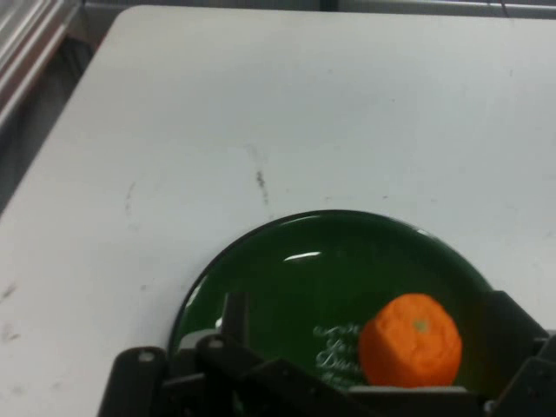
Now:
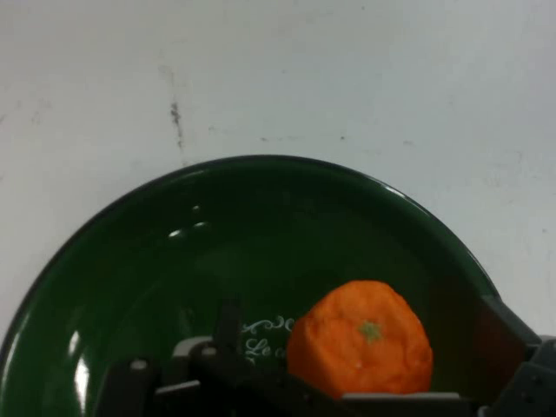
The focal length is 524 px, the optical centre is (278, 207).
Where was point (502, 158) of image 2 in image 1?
[502, 211]
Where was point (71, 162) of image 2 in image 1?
[189, 215]
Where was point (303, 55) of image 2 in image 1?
[351, 136]
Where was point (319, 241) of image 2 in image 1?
[374, 270]
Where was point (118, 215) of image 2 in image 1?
[238, 251]
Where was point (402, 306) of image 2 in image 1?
[440, 310]
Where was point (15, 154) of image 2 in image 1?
[147, 210]
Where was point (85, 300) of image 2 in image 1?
[217, 310]
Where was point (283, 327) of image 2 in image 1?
[352, 331]
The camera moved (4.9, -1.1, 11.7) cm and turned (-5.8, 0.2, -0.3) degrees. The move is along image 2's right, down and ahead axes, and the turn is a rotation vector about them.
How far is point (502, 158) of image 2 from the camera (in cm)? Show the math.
Match in image 1: (502, 211)
Lens distortion: small
With the camera's turn undone = (502, 211) rotated by (5.8, -0.2, 0.3) degrees = (501, 159)
Disparity in x = 501 - 502 = -1 px, too small to triangulate
Depth ~ 30.9 cm
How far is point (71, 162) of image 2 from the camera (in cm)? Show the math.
Match in image 1: (189, 215)
Lens distortion: small
With the camera's turn undone = (189, 215) rotated by (5.8, -0.2, 0.3) degrees = (187, 161)
Disparity in x = 187 - 71 = 116 px
Pixels from centre = 187 - 278 = -91 px
Depth = (focal length * move right - pixels from centre * move ahead) / disparity = (524 * 4.9 - (-91) * 11.7) / 116 = (2567.6 - (-1064.7)) / 116 = 3632.3 / 116 = 31.3 cm
